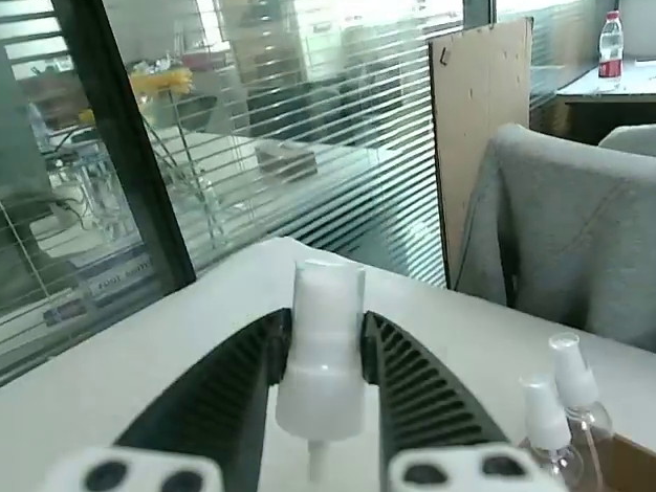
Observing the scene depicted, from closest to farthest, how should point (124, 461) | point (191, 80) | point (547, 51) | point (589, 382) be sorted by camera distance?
point (124, 461) < point (589, 382) < point (191, 80) < point (547, 51)

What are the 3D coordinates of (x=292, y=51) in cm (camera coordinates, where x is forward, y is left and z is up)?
(88.5, 6.5, 36.2)

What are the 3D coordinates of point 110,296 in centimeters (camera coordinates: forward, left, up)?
(76.4, 34.5, -8.1)

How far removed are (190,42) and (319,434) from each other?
76.0 cm

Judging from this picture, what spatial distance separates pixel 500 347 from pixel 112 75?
0.63 meters

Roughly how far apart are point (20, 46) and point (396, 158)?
776 millimetres

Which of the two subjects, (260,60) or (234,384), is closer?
(234,384)

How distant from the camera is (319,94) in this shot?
945mm

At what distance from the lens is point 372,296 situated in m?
0.66

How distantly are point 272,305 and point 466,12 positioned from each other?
96.9cm

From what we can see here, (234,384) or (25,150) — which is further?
(25,150)

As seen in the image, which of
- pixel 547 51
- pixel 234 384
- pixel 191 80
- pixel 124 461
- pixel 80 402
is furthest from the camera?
pixel 547 51

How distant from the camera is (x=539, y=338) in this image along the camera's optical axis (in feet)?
1.71

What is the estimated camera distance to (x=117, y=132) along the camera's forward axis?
72.1 centimetres

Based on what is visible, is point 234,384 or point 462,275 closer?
point 234,384

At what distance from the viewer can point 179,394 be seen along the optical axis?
96 mm

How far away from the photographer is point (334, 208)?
41.01 inches

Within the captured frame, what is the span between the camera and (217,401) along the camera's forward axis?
3.75 inches

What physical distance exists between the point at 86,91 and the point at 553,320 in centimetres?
71.1

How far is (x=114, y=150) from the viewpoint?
72.3cm

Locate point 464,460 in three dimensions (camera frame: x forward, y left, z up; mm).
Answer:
(76, -22, -35)

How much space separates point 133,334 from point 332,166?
530mm

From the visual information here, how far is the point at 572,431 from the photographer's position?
0.983 ft
